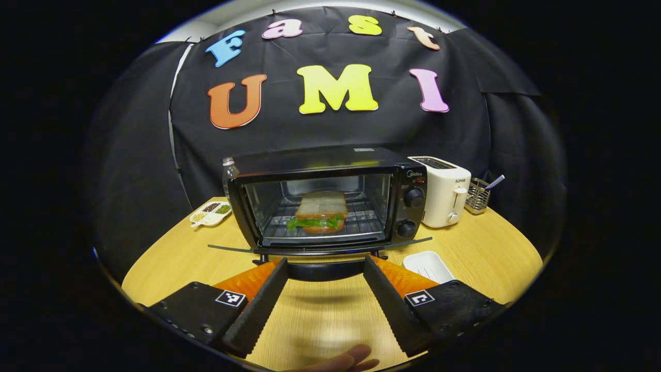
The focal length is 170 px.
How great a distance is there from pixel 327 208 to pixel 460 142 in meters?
0.780

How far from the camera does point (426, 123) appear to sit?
0.572 m

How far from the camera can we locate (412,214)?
25.2cm

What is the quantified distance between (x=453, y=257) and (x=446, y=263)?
0.091ft

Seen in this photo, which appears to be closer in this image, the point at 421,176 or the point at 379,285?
the point at 379,285

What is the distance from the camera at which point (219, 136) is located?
0.595 meters

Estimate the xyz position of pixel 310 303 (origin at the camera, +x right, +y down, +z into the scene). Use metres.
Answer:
(-0.027, 0.200, 0.198)

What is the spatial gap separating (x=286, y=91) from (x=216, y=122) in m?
0.358

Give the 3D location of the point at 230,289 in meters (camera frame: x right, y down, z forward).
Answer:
(-0.064, 0.074, 0.075)

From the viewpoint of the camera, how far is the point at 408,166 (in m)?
0.224

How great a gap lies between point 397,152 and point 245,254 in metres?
0.655

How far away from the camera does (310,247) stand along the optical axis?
0.287 m

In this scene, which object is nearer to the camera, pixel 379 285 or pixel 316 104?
pixel 379 285

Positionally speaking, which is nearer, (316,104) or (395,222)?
(395,222)

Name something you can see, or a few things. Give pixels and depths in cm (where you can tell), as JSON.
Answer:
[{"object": "black electric oven", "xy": [408, 178], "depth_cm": 22.7}, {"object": "glass door", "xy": [232, 249]}, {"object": "divided seasoning dish", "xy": [210, 213], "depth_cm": 44.4}, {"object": "bottle", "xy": [229, 170], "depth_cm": 35.7}, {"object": "white oblong tray", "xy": [427, 266], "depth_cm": 21.8}, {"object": "sandwich", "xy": [320, 212], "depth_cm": 30.1}]

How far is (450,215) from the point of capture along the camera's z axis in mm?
304

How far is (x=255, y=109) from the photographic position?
1.874 ft

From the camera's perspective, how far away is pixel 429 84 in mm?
503
